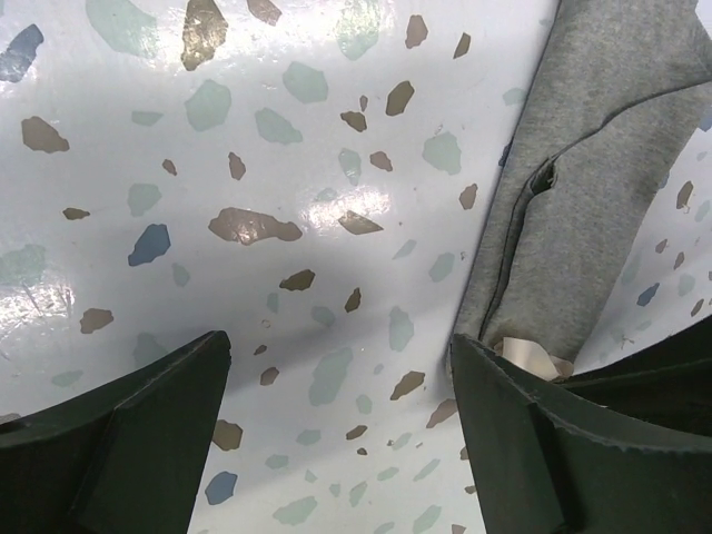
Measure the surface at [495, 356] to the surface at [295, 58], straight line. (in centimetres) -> 11.0 cm
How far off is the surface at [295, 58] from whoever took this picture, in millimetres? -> 137 mm
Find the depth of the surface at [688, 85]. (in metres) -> 0.214 m
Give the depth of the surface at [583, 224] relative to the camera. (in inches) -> 8.0 in
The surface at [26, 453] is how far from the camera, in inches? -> 2.3 in
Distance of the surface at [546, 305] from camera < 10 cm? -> no
